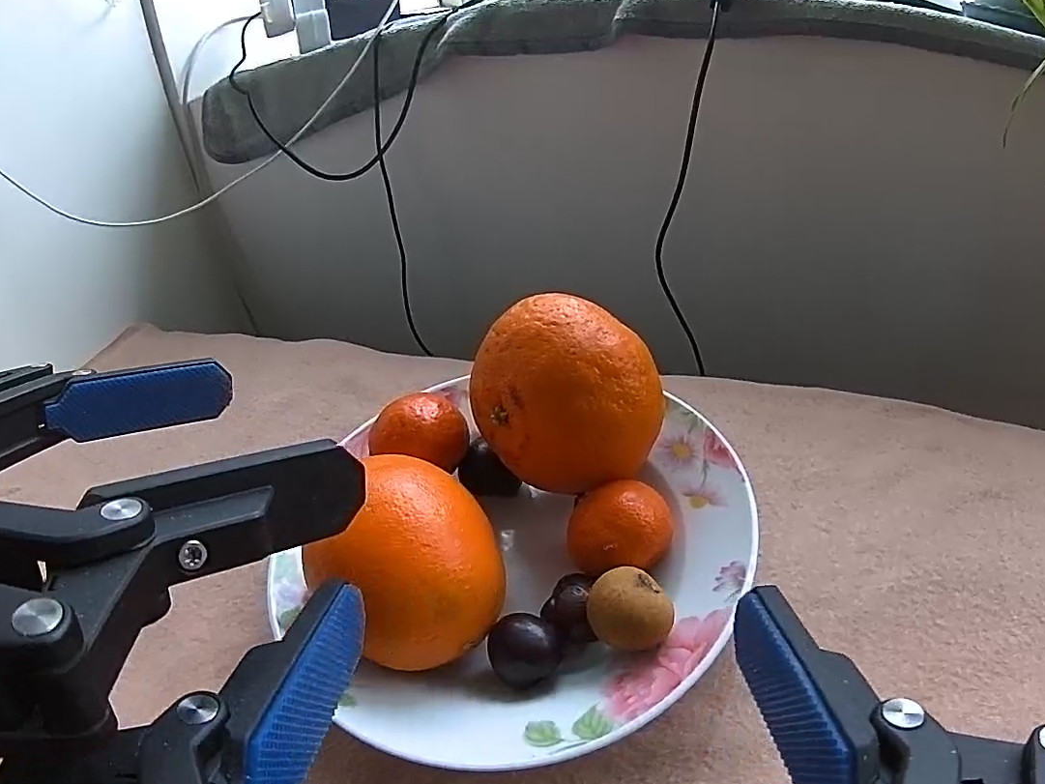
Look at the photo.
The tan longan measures 2.7 centimetres across.
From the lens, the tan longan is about 17.0 centimetres away.
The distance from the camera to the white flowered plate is 14.8 centimetres.
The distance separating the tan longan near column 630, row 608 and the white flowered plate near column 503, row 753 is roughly 5.7 centimetres.
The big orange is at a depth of 19.4 centimetres.
